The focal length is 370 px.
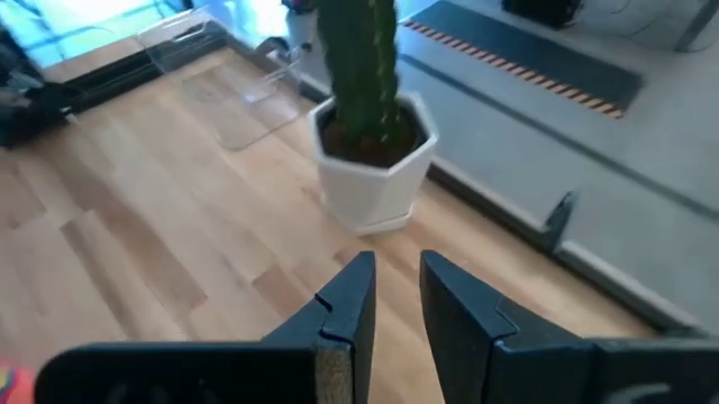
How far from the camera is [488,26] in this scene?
291.9cm

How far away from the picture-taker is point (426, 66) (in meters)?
2.586

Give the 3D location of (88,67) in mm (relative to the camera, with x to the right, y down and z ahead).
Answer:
(-525, -255, 677)

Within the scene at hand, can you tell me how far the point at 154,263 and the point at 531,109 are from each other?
2378mm

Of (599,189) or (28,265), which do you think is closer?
(28,265)

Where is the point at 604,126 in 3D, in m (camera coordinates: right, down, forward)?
(1.465, -0.477, 2.228)

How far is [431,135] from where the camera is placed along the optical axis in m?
0.386

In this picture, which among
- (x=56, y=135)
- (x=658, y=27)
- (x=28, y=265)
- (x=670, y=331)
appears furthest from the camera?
(x=658, y=27)

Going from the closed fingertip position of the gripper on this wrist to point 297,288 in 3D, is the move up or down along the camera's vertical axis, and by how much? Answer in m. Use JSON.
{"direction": "down", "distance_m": 0.083}

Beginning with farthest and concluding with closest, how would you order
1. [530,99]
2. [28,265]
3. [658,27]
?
[658,27]
[530,99]
[28,265]

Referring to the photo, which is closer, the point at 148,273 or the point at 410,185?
the point at 410,185

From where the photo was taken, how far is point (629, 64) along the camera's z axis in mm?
2608

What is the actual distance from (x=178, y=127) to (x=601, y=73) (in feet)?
9.440

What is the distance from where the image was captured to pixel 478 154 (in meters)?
2.068

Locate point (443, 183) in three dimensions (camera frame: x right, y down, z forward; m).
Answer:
(0.111, -0.029, 0.533)

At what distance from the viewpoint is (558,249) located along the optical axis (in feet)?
1.479

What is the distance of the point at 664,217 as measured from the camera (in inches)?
70.78

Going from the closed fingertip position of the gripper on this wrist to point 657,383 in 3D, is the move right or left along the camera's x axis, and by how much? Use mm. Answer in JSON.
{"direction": "right", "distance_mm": 18}

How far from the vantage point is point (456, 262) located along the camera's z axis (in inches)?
17.97

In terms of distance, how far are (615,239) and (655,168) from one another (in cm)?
63.4

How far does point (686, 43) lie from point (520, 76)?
130.4 cm

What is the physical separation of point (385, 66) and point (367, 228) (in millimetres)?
209

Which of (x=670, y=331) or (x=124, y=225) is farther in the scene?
(x=124, y=225)

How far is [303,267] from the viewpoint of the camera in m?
0.451

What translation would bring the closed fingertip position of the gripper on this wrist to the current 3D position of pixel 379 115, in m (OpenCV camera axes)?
(0.001, -0.104, 0.244)

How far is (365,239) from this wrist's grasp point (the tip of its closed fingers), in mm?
368

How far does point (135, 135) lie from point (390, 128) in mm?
460
